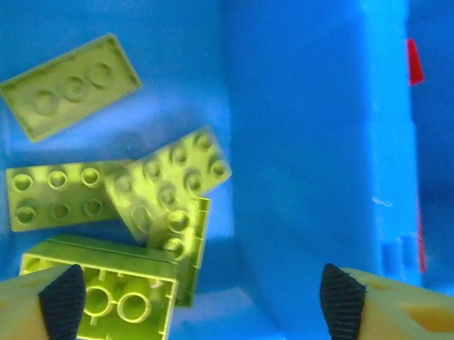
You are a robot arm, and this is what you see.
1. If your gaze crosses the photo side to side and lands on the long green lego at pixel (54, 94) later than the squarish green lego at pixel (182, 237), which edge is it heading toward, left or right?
left
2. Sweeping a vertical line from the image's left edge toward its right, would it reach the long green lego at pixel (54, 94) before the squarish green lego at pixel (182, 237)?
yes
